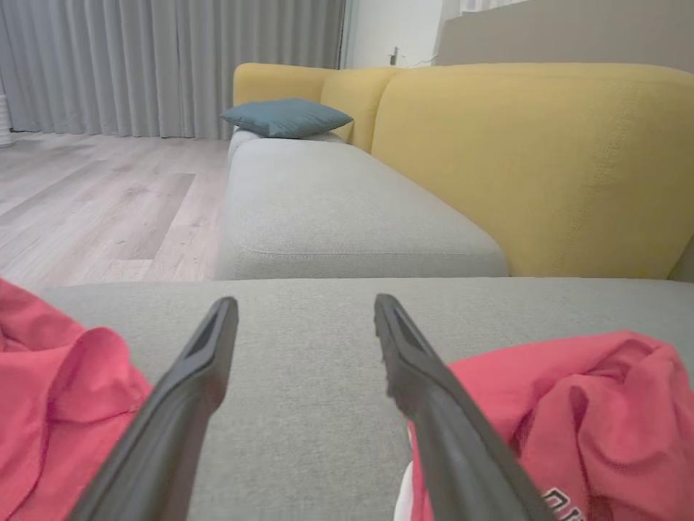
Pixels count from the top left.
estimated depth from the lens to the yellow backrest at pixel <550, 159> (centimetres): 70
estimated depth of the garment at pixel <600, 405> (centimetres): 19
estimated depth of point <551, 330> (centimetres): 39
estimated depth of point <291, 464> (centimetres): 22
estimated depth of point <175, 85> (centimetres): 312
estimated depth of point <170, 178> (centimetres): 206
